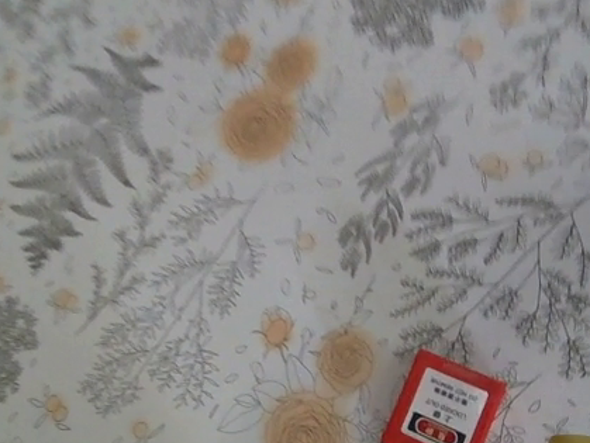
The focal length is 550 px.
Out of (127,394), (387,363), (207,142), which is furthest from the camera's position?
(207,142)

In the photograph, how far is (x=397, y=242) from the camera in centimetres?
27.9

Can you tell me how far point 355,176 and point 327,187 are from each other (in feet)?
0.052

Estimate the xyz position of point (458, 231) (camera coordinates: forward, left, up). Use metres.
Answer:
(0.274, -0.079, -0.005)

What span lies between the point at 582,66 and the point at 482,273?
0.116m

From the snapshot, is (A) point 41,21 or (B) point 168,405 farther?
(A) point 41,21

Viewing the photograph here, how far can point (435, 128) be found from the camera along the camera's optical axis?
29.5 cm

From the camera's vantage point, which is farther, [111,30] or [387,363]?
[111,30]

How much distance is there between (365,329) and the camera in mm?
268

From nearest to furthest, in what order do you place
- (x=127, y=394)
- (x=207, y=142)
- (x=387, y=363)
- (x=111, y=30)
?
(x=387, y=363) → (x=127, y=394) → (x=207, y=142) → (x=111, y=30)

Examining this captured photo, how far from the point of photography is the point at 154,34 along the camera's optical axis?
365 millimetres

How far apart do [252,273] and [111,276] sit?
0.087 m

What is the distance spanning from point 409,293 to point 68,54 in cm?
28.3

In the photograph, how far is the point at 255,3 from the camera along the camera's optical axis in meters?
0.352

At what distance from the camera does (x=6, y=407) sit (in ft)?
0.986

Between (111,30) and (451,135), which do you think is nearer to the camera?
(451,135)

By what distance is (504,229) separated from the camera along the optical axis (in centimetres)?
26.9

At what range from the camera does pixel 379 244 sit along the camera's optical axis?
28.1 centimetres

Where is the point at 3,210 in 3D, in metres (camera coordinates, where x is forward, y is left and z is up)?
(0.349, 0.192, 0.008)

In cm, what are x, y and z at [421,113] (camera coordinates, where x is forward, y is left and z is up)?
(30.0, -6.6, 5.6)

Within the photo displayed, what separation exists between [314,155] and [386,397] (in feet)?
0.437

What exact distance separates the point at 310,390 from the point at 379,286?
62mm

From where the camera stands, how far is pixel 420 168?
0.290m
